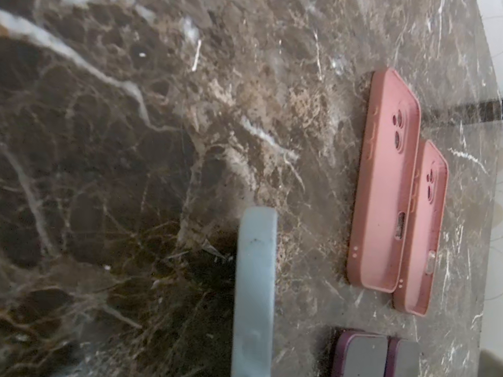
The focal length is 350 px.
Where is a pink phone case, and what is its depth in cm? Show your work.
Position in the image: (389, 155)
Edges: (370, 288), (400, 78)
Span in pixels = √((400 − 370)² + (288 − 78)²) = 212 px
Real span ≈ 15.3 cm
Distance = focal length × real span / span in pixels = 350 × 15.3 / 212 = 25.3 cm
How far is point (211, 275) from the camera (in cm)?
14.8
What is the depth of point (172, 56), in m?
0.129
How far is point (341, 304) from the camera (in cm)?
23.5
